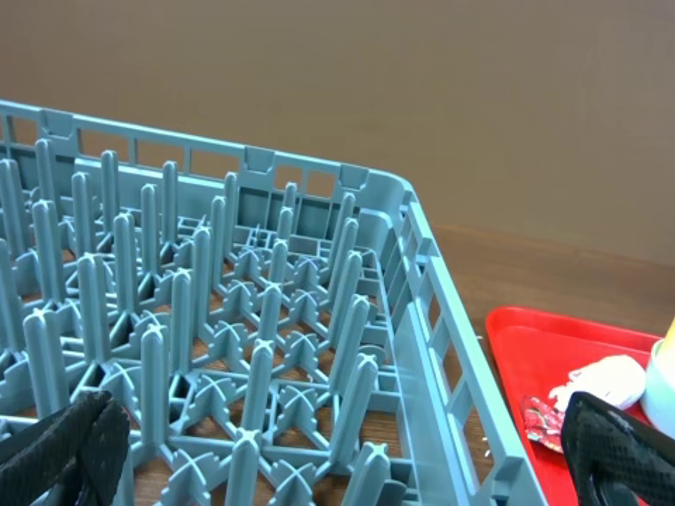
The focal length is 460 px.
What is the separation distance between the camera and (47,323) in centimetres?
22.2

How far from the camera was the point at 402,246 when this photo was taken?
1.274 feet

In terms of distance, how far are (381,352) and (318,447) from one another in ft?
0.331

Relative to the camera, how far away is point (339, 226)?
44.3cm

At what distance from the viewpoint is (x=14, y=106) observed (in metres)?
0.415

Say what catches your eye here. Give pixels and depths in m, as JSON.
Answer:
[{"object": "rack pegs", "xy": [177, 338], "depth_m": 0.288}]

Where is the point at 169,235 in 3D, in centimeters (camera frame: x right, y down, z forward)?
(-15.4, -1.6, 42.2)

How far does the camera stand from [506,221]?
2.058ft

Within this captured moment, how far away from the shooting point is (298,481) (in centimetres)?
24.2

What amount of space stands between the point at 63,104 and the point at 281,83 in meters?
0.284

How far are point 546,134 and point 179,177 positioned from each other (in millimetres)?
437

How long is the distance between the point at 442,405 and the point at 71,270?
301mm

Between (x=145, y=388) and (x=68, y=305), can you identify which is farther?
(x=68, y=305)

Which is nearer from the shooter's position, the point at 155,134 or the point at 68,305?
the point at 68,305

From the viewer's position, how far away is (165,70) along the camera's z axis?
1.826ft

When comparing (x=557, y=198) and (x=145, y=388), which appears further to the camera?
(x=557, y=198)

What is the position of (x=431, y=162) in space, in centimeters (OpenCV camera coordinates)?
(12.2, -11.8, 59.2)

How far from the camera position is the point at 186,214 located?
0.463 meters
